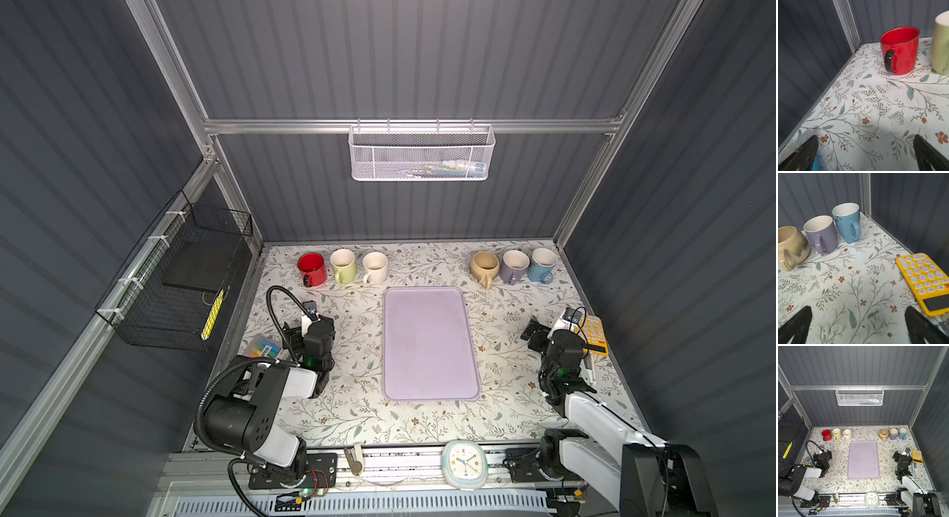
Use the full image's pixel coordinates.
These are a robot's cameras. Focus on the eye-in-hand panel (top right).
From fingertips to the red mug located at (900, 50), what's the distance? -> 17.9 cm
